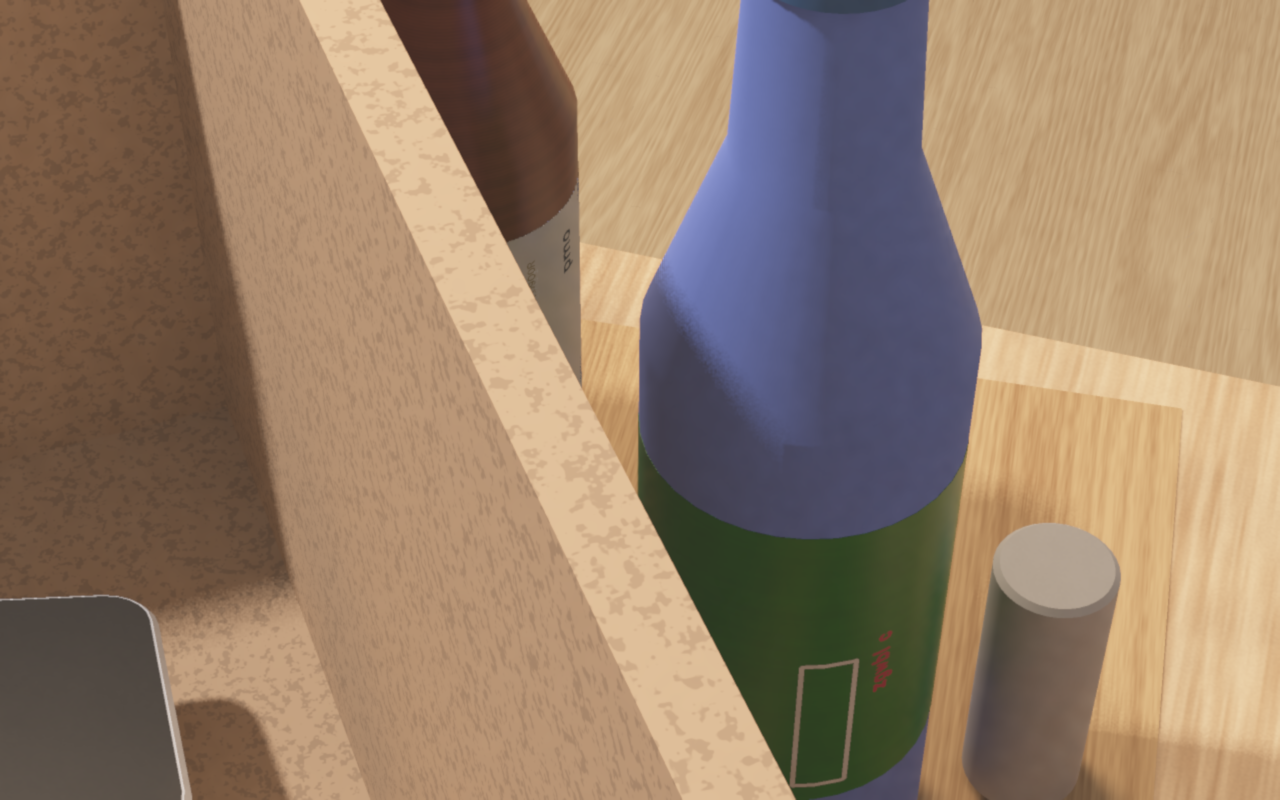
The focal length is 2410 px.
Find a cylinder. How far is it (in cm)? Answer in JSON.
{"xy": [1039, 662], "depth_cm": 48.1}
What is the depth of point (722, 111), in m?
1.800
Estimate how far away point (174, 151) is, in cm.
54.2
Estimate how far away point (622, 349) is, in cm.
62.0
